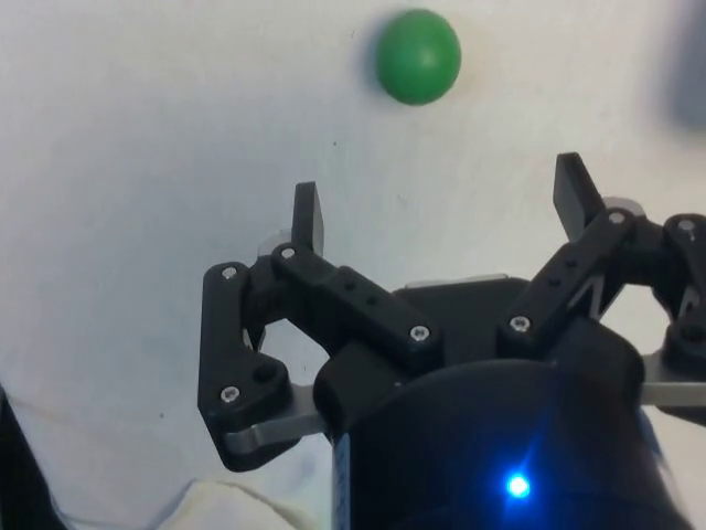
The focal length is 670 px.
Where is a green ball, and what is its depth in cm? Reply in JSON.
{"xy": [417, 57], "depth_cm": 31.9}
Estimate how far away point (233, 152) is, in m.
0.395
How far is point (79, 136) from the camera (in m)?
0.390
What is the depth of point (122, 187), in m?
0.411
